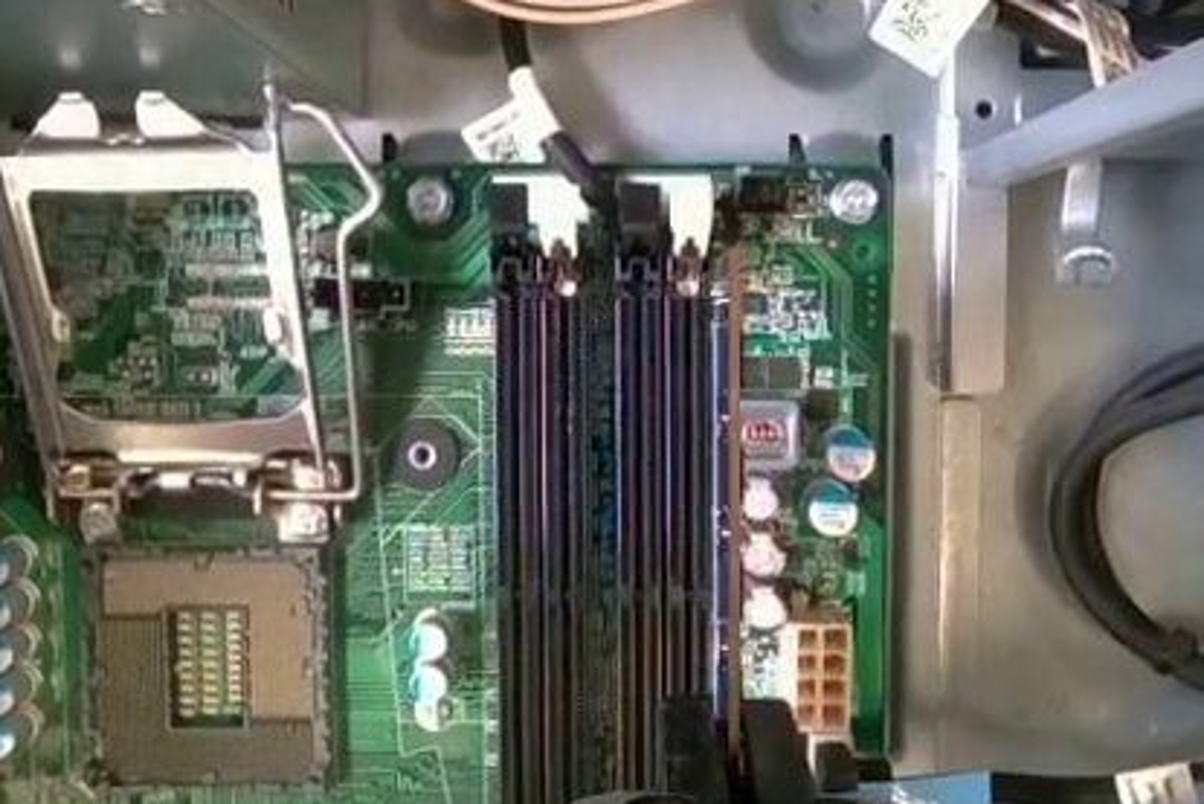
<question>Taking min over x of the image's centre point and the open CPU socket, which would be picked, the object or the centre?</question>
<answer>The object</answer>
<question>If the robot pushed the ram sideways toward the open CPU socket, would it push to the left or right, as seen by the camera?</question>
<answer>Left</answer>
